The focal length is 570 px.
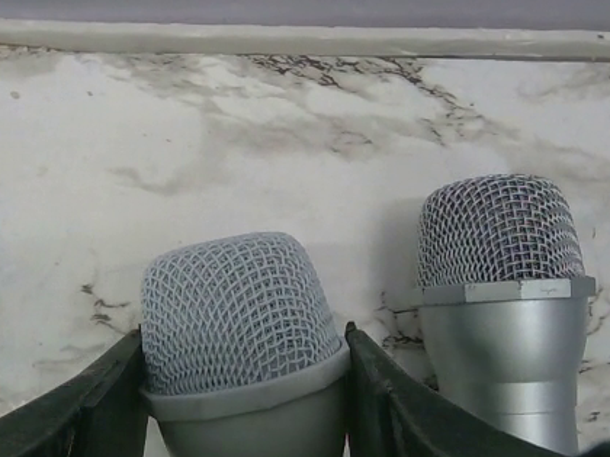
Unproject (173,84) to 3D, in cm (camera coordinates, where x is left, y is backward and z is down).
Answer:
(4.4, -19.1, -4.8)

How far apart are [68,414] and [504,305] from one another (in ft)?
0.348

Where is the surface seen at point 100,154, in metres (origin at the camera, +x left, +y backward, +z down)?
(0.066, -0.183, -0.024)

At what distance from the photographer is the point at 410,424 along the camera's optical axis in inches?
3.32

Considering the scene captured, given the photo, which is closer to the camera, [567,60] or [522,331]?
[522,331]

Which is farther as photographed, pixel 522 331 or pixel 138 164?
pixel 138 164

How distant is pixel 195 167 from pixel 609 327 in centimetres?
15.0

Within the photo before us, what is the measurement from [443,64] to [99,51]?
0.388 ft

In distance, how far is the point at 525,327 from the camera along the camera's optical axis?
0.145m

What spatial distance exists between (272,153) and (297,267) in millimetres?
67

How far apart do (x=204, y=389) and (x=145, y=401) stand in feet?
0.058

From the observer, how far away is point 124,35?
0.193 metres

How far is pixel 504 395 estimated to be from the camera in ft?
0.481

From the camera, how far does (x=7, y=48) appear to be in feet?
0.609

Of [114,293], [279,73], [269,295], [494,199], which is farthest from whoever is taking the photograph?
[279,73]

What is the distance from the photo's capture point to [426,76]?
205 mm

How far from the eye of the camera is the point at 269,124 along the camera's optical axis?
0.194 m

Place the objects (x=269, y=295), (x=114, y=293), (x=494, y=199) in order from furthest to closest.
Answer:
(x=114, y=293)
(x=494, y=199)
(x=269, y=295)

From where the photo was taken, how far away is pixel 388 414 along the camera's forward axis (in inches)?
3.71

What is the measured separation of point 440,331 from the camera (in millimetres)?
155

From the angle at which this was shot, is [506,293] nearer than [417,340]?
Yes

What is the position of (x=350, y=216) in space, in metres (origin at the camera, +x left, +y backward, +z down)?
(-0.015, -0.191, -0.004)

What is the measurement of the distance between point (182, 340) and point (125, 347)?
0.053 feet
